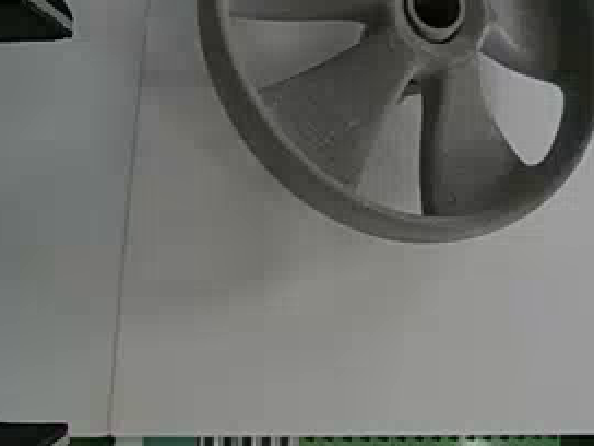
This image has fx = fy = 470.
Depth check: which is nearer the camera, the surface at (446, 42) or the surface at (99, 267)? Answer in JSON. -> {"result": "surface at (446, 42)"}
please estimate depth for the surface at (143, 55)
I need it in centimetres. Answer in JSON. -> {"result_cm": 38.3}
Could you check if the surface at (396, 40) is closer to the camera than 20 cm? Answer in JSON. -> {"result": false}
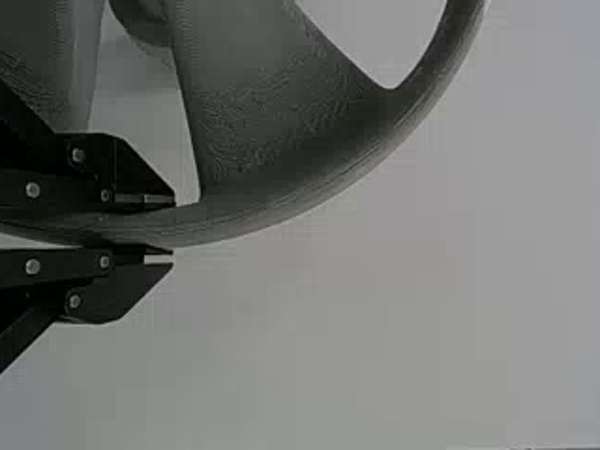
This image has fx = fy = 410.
Depth check: which is nearer the camera, the surface at (479, 216) or the surface at (327, 98)? Answer in JSON. -> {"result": "surface at (327, 98)"}
please estimate depth for the surface at (145, 362)
I need it in centimetres. Answer in JSON. -> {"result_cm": 28.9}
Could you check if the surface at (113, 149) is closer to the camera than 6 cm? Answer in JSON. -> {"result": false}
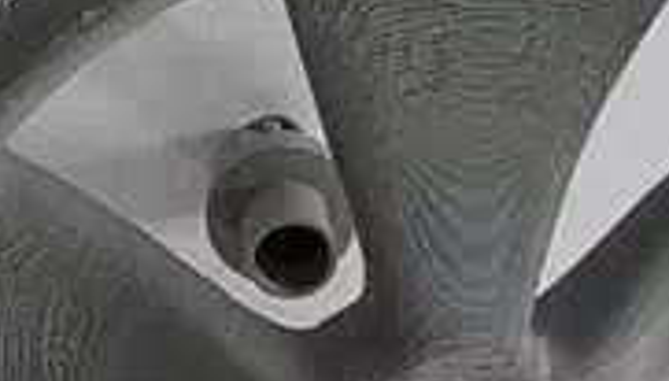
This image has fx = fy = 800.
Depth check: which is nearer the camera, the surface at (212, 201) or the surface at (138, 353)? Answer in JSON. -> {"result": "surface at (138, 353)"}
please estimate depth for the surface at (619, 5)
I need it in centimetres. Answer in JSON. -> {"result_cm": 18.0}
Could you check if the surface at (212, 16) is closer to the camera than 61 cm? Answer in JSON. -> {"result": true}
